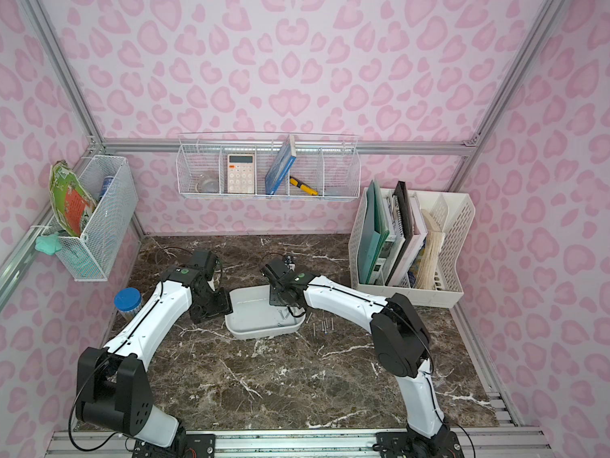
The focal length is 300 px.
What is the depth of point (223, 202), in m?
1.166
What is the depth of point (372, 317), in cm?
54.7
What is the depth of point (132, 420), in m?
0.437
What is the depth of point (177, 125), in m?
0.936
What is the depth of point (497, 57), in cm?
80.0
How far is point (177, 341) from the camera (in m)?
0.940
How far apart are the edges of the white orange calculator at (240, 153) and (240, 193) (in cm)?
12.5
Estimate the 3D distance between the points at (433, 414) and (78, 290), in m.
0.965
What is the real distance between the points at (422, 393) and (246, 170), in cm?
76.0
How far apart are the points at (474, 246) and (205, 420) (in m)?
1.010
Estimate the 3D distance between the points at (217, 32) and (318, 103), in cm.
32.5
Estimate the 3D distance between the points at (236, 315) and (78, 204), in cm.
55.3
